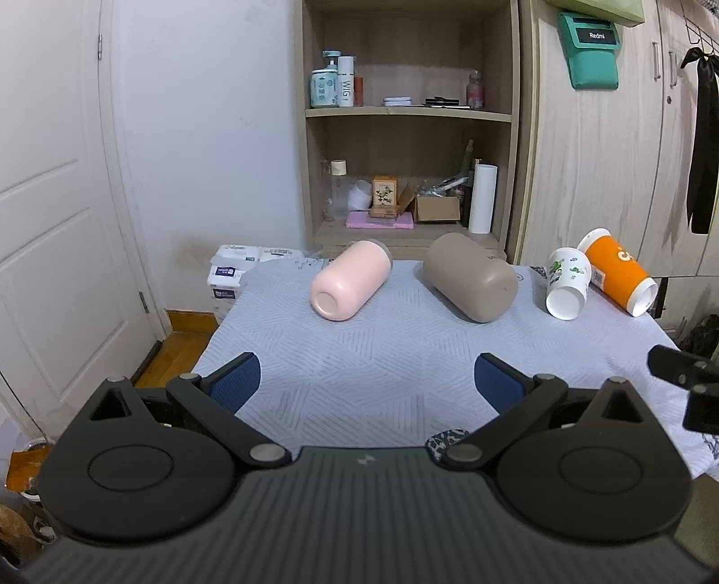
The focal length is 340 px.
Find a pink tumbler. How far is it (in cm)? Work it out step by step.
Pixel: (348, 282)
Edges: (333, 261), (369, 297)
Apparent span = √((369 − 333)² + (297 − 261)²) = 51 px
True span ≈ 5.7 cm
Depth = focal length × true span ÷ apparent span = 340 × 5.7 ÷ 51 = 38.0 cm
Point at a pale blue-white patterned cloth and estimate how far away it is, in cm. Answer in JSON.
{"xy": [388, 376], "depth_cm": 29.4}
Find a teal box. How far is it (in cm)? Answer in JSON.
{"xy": [590, 41], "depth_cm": 41.8}
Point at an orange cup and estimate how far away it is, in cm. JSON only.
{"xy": [618, 274], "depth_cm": 36.6}
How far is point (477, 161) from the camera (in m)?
0.809
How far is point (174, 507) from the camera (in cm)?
3.9
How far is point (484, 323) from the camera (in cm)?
36.1
